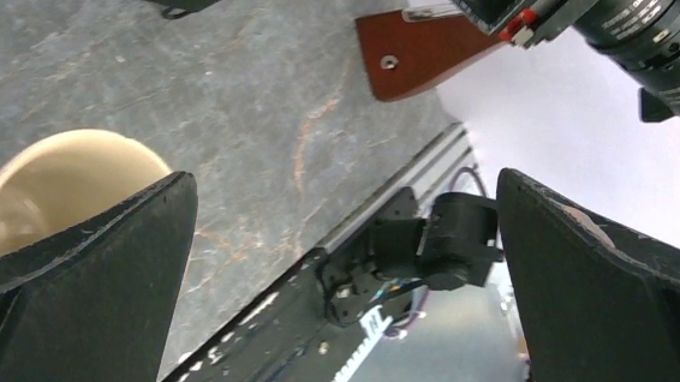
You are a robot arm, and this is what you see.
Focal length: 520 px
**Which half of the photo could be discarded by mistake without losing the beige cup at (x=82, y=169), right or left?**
right

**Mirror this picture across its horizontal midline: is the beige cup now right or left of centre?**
left

